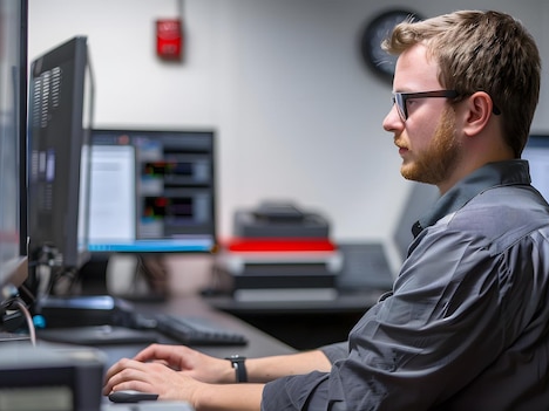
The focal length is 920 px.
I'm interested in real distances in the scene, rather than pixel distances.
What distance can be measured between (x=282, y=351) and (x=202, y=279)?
62.0 inches

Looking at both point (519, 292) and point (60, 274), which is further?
point (60, 274)

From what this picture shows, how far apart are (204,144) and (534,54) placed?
1921mm

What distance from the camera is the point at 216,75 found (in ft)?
11.6

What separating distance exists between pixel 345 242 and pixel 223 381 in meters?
1.98

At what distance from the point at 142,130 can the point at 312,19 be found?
0.87m

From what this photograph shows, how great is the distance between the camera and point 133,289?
137 inches

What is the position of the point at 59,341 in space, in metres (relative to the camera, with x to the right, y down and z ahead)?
(-0.48, 0.31, 2.10)

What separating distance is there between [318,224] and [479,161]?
1.76 metres

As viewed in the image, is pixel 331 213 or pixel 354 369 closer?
pixel 354 369

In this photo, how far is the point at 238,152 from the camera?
11.7 ft

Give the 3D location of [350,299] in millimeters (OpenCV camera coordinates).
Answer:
(256, 318, 3122)

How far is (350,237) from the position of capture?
12.0 feet

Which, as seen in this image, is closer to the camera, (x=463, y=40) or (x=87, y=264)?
(x=463, y=40)

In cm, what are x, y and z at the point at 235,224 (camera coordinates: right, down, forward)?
(-14, 7, 339)

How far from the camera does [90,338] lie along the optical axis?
2.08 metres

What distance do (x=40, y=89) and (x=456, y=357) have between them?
1.25 metres

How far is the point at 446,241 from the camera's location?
50.1 inches

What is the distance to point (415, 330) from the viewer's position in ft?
3.99

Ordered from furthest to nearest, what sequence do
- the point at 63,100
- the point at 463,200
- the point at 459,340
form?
the point at 63,100 > the point at 463,200 > the point at 459,340

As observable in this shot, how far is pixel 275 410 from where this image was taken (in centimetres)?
134

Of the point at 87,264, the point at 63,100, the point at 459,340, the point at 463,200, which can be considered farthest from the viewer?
the point at 87,264

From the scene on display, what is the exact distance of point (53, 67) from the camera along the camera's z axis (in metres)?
2.03
